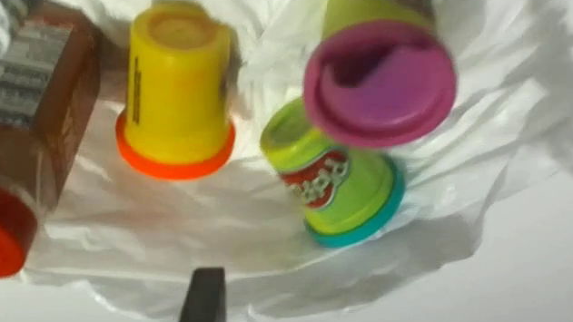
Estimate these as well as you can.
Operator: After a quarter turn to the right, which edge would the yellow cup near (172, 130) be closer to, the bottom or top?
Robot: top
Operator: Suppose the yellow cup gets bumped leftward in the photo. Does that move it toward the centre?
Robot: no
